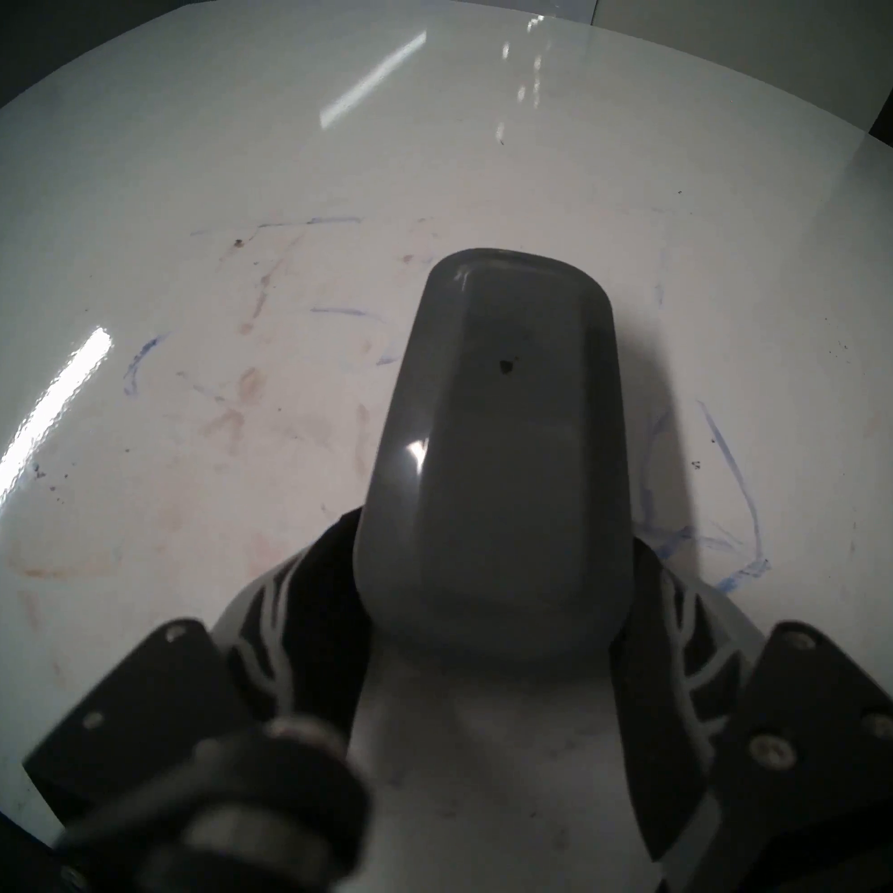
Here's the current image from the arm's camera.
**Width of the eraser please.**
5.9 centimeters

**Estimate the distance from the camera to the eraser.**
9.9 centimeters

